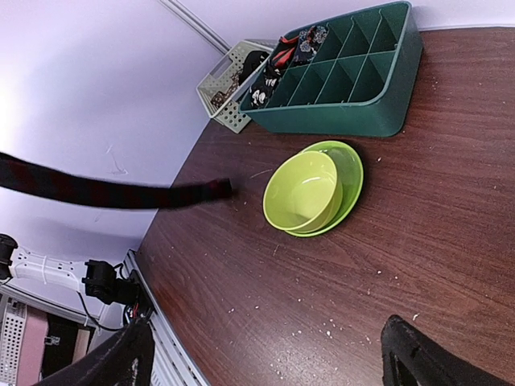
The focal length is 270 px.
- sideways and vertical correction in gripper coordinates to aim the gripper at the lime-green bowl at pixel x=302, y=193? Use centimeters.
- Right: 6 cm / down: 7 cm.
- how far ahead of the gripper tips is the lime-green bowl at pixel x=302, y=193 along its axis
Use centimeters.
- About 29 cm.
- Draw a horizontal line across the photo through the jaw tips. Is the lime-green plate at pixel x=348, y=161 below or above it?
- Above.
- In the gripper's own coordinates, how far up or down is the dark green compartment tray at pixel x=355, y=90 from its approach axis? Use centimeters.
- Up: 8 cm.
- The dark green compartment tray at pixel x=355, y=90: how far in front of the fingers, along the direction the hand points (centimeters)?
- About 30 cm.
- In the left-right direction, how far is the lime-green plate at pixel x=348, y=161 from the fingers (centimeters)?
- Right: 11 cm.
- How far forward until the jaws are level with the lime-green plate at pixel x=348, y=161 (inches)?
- About 11 in.
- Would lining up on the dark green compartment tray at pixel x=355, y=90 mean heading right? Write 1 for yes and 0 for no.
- 1
